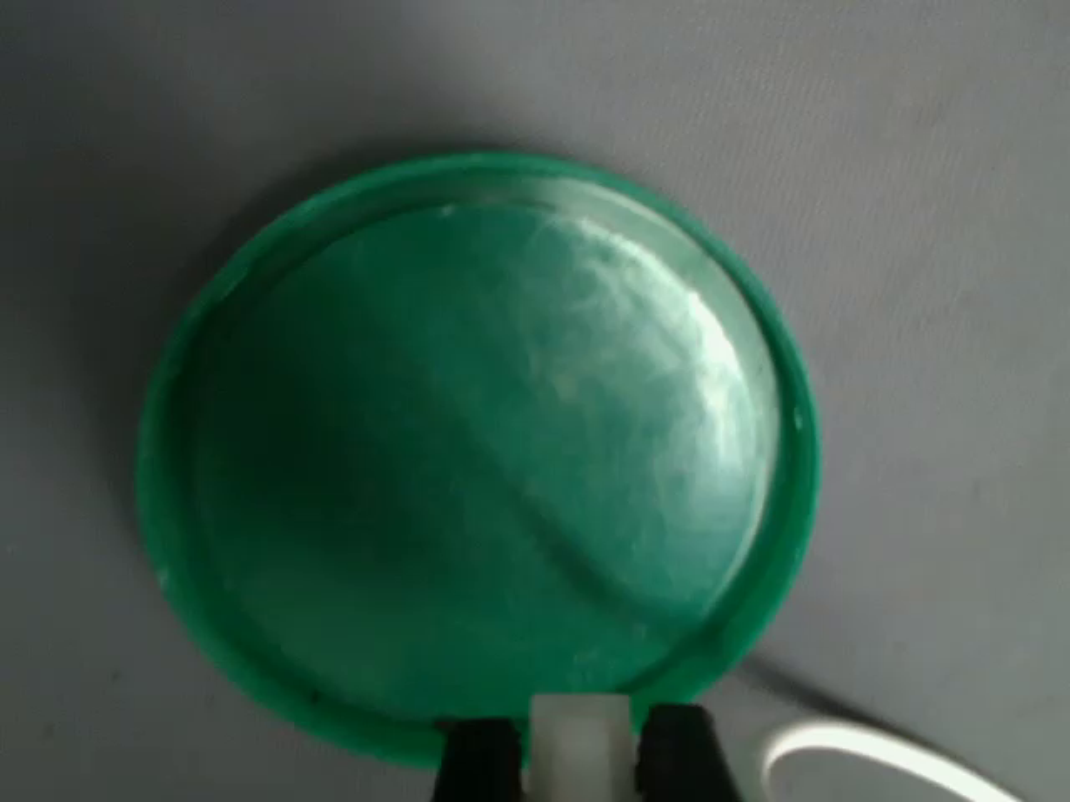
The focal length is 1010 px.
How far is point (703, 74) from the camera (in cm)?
12.4
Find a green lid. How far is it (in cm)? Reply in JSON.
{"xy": [477, 451], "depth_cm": 13.6}
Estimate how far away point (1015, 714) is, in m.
0.162
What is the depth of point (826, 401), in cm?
14.0
